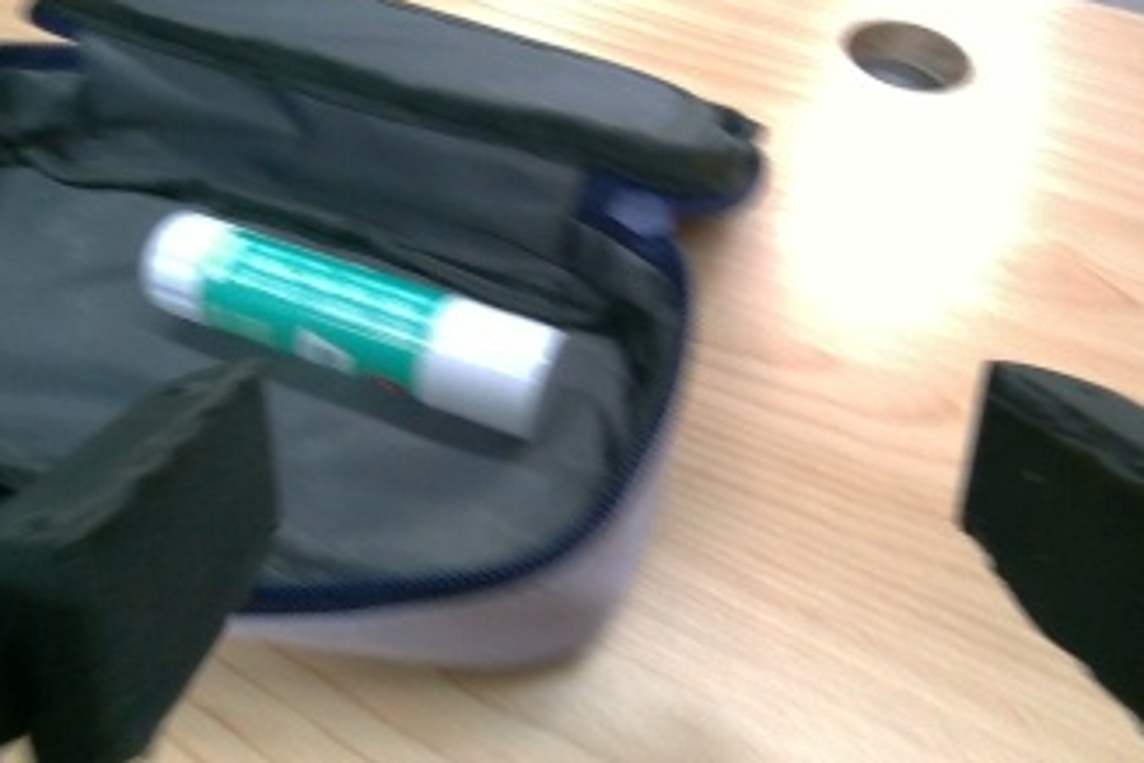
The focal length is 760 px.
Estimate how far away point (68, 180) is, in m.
0.214
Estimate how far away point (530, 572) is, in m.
0.121
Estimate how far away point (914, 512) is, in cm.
17.7
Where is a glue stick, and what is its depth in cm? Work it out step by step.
Position in the image: (348, 323)
Endpoints: (329, 368), (364, 269)
Apparent size = √((364 - 329)² + (368 - 269)²) = 105 px
Actual size ≈ 2.4 cm
Depth = focal length · actual size / apparent size = 760 · 2.4 / 105 = 17.4 cm
